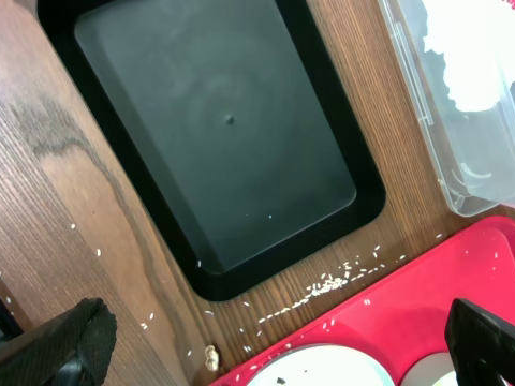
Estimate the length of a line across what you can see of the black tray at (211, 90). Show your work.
Actual size ≈ 20.7 cm
Edge pixels: (119, 158), (323, 45)
Size in the image = √((323 - 119)² + (158 - 45)²) = 233 px
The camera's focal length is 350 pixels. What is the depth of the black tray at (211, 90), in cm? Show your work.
Depth = focal length × actual size / size in the image = 350 × 20.7 / 233 = 31.1 cm
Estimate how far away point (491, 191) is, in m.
0.34
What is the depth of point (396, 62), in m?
0.34
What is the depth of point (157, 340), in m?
0.32
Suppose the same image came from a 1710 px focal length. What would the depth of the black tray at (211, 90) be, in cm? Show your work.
Depth = focal length × actual size / size in the image = 1710 × 20.7 / 233 = 151.9 cm
